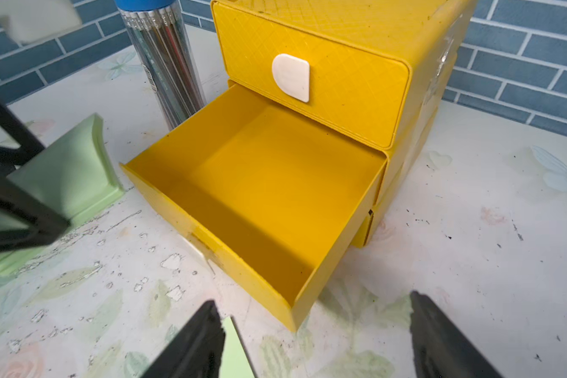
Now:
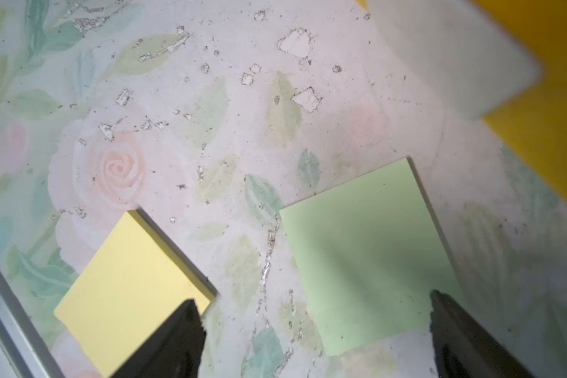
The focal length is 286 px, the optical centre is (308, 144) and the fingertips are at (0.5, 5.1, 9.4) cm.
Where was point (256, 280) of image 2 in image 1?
out of view
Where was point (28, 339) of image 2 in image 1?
out of view
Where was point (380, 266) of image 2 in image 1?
out of view
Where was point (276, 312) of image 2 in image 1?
out of view
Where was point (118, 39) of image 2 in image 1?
[46, 275]
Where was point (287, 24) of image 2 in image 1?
[168, 252]
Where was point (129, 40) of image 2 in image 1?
[55, 274]
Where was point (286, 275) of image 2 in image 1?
out of view
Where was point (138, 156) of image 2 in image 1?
[38, 360]
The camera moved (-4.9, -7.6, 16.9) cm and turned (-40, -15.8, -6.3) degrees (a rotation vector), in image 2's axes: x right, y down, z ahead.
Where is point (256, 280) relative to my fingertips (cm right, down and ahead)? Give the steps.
Match in image 1: out of view, so can't triangulate
Estimated depth ≈ 16.8 cm
Right of the camera ≈ -3.1 cm
Down from the camera ≈ 7.4 cm
From the fingertips = (right, down, depth) - fingertips = (-3.1, 7.4, 16.8) - (0.5, 5.1, 9.4) = (-3.6, 2.3, 7.4) cm
Between the fingers? no
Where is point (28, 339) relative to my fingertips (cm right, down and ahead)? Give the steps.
Match in image 1: out of view, so can't triangulate
Estimated depth ≈ 19.3 cm
Right of the camera ≈ -19.0 cm
Down from the camera ≈ 12.2 cm
From the fingertips = (right, down, depth) - fingertips = (-19.0, 12.2, 19.3) - (0.5, 5.1, 9.4) = (-19.5, 7.1, 9.9) cm
Between the fingers? no
